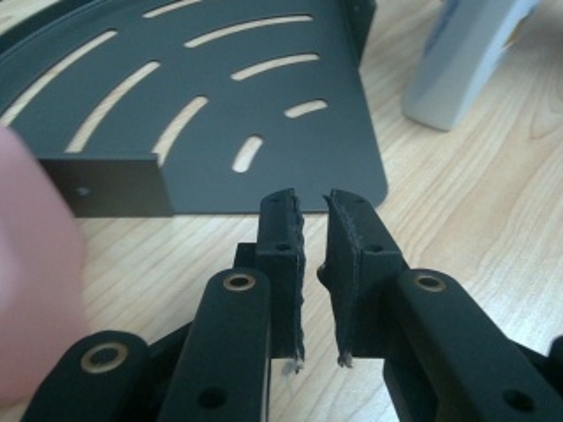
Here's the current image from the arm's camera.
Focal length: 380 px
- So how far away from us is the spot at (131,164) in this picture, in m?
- 0.137 metres.
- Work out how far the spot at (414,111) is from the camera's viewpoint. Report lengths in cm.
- 20.7 centimetres.
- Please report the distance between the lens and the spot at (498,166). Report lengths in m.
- 0.200 metres.
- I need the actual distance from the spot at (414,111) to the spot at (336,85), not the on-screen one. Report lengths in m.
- 0.046 metres.
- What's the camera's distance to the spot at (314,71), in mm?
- 226 millimetres.
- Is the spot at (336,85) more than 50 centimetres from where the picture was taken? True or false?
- False.
